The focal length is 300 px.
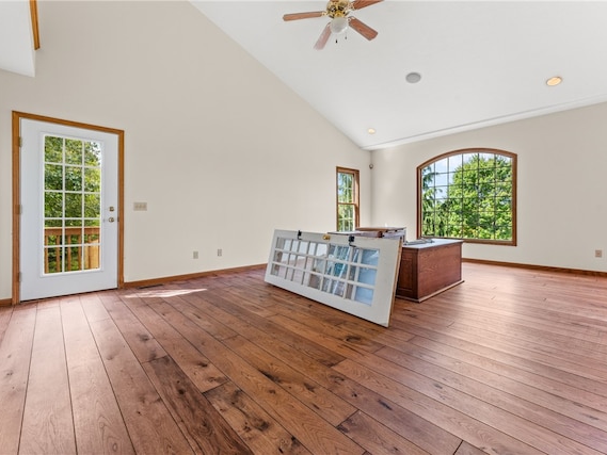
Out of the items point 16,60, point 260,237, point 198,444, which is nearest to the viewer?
point 198,444

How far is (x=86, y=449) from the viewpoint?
1.17 metres

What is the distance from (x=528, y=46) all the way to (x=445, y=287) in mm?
3067

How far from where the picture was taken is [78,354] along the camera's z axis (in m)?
1.97

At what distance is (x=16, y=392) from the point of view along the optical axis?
1.53m

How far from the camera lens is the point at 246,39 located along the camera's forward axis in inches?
183

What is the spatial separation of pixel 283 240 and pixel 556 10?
3.85 m

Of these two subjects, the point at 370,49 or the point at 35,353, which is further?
the point at 370,49

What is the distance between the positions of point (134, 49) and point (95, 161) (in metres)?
1.55

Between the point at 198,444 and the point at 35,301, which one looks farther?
the point at 35,301

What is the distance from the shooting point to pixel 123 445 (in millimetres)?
1186

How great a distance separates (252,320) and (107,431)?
1.42 m

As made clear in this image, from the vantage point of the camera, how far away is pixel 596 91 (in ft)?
13.9

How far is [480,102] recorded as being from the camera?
15.8 feet

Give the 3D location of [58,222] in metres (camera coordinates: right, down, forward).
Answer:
(-2.75, -0.06, 3.25)

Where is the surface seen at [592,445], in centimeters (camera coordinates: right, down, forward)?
(116, 88, 125)

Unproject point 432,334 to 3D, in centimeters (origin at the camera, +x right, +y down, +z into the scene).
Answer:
(100, 83, 238)

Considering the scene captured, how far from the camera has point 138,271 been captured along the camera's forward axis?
149 inches

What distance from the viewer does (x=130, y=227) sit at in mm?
3717

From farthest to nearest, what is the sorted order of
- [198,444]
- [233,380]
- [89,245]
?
[89,245]
[233,380]
[198,444]

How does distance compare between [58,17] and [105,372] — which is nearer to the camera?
[105,372]

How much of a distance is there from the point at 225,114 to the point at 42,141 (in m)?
2.36

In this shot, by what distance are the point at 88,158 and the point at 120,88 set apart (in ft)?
3.18
